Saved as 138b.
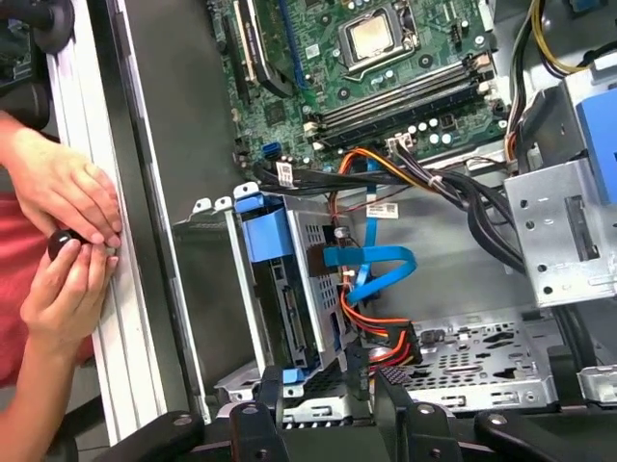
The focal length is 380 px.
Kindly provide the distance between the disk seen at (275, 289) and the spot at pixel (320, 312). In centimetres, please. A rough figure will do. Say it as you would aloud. Three centimetres.
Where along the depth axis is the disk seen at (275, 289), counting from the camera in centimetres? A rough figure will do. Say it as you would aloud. Twenty-four centimetres.
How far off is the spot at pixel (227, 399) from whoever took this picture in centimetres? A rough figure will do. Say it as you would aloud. Twenty-four centimetres.
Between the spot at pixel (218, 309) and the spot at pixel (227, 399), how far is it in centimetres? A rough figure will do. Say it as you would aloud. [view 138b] Eight centimetres.
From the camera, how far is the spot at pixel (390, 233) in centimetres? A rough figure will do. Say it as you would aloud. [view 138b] Thirty-seven centimetres.
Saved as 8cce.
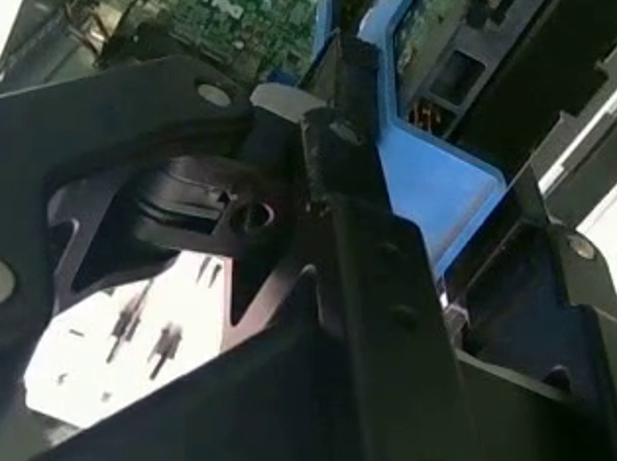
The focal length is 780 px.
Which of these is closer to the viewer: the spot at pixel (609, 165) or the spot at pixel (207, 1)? The spot at pixel (609, 165).
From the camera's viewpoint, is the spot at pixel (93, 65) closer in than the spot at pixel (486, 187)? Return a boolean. False
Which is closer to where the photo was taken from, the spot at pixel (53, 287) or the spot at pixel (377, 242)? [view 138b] The spot at pixel (377, 242).
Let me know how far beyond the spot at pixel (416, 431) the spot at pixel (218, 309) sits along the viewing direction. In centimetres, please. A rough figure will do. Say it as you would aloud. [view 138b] Twenty-one centimetres.
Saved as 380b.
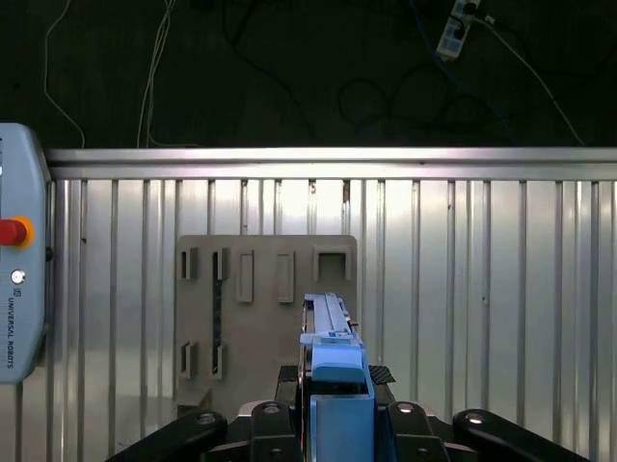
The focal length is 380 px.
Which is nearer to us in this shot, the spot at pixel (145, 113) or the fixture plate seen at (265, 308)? The fixture plate seen at (265, 308).
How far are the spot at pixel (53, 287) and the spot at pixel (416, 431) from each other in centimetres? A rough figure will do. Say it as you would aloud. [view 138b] Forty-eight centimetres.
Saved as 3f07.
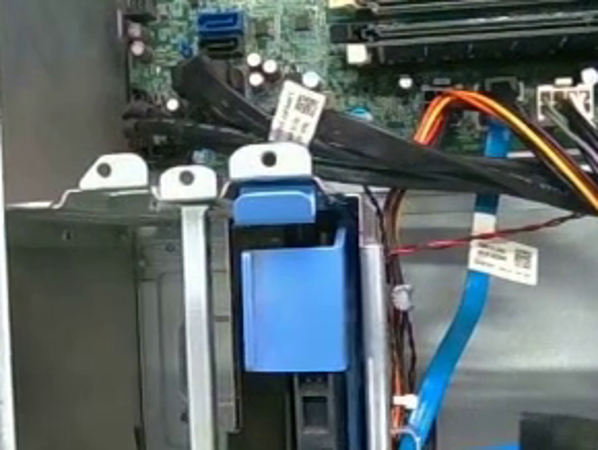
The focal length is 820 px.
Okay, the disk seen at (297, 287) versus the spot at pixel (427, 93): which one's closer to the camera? The disk seen at (297, 287).
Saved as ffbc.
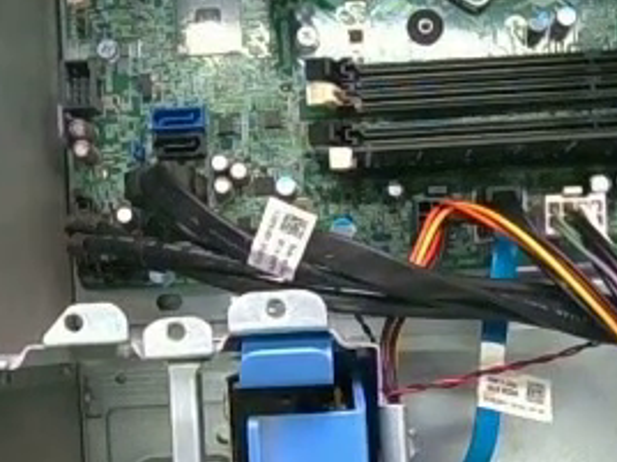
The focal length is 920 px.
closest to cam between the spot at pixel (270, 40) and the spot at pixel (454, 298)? The spot at pixel (454, 298).
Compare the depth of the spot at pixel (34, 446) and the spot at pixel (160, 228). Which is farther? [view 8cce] The spot at pixel (160, 228).
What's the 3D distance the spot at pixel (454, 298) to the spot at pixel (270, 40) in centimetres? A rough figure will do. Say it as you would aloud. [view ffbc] Twelve centimetres.
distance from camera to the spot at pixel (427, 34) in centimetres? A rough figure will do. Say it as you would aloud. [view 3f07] Thirty centimetres.
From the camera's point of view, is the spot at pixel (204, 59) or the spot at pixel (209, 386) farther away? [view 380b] The spot at pixel (204, 59).
